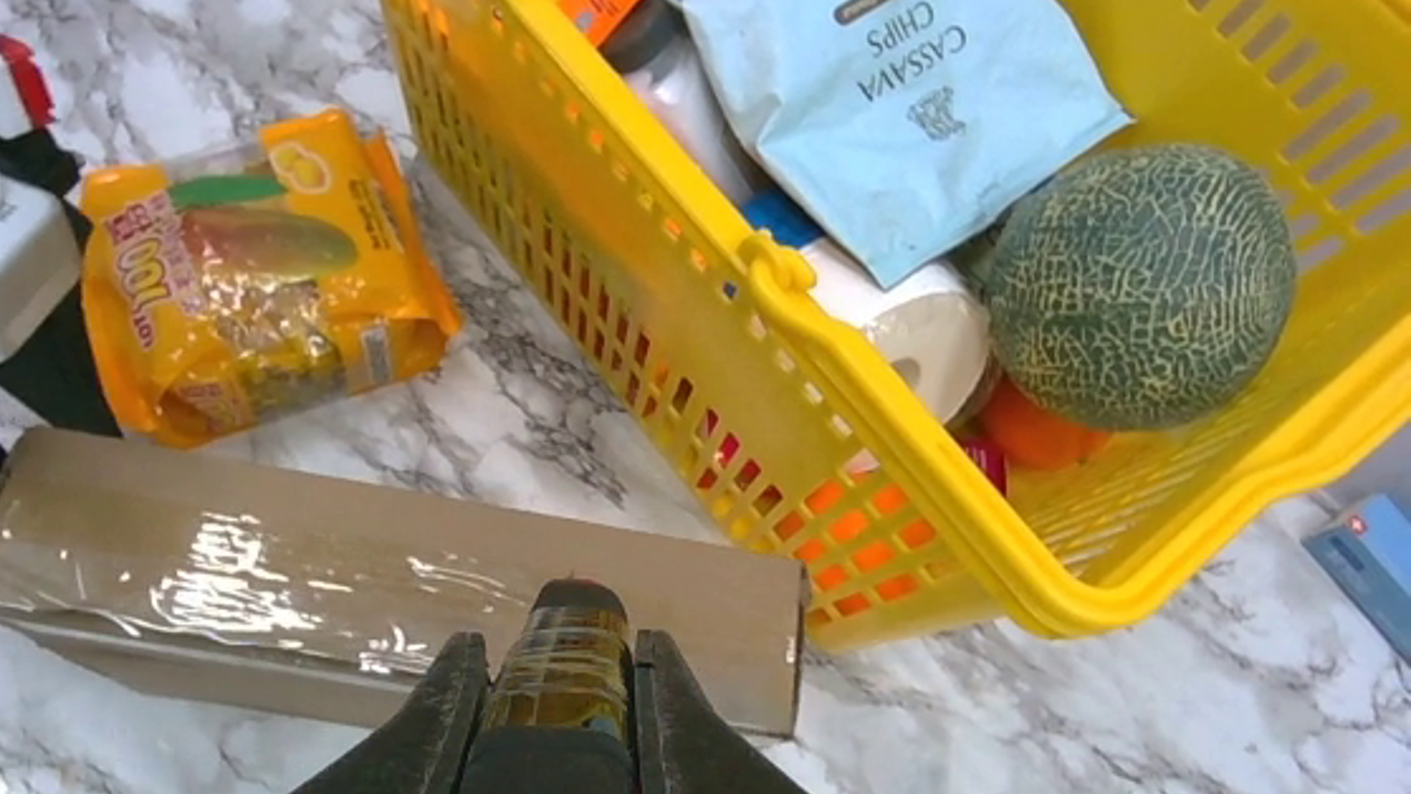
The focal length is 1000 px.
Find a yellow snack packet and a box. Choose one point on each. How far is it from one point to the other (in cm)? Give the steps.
Yellow snack packet: pixel (261, 284), depth ≈ 46.7 cm
Box: pixel (188, 575), depth ≈ 30.3 cm
Difference in the image plane ≈ 13.3 cm
Depth difference = 46.7 - 30.3 = 16.4 cm
Distance = √(difference in the image plane² + depth difference²) = √(13.3² + 16.4²) = 21.1 cm
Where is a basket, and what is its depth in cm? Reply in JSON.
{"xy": [1250, 31], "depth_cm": 43.6}
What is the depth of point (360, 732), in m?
0.474
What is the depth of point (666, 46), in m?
0.452
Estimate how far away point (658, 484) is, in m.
0.540
